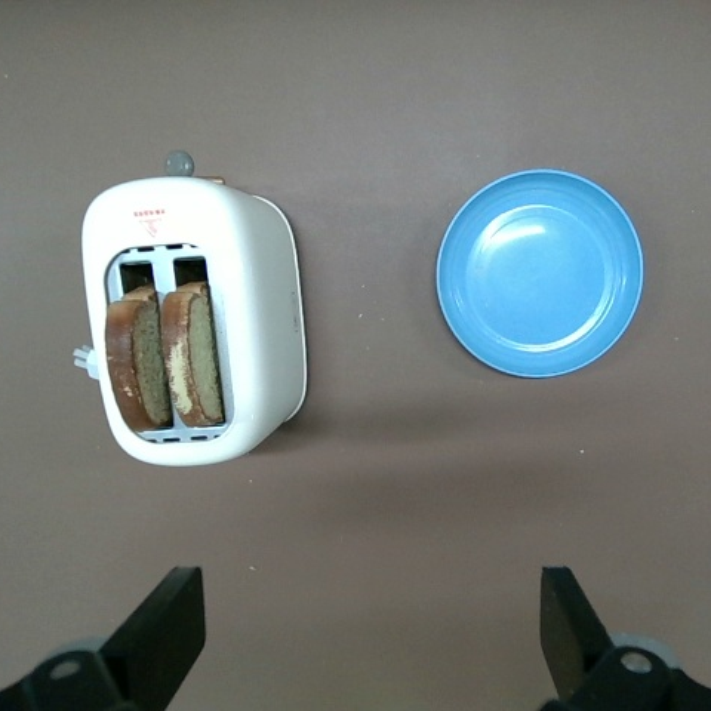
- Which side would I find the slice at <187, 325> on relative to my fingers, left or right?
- left
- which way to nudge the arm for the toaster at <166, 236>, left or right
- left
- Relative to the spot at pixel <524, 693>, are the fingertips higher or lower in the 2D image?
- higher
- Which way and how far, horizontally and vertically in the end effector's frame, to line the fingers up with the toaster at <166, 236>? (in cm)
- 16.7 cm to the left / 13.1 cm up
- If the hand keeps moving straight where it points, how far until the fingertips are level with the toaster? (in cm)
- about 26.2 cm
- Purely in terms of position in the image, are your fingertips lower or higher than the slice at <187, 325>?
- lower
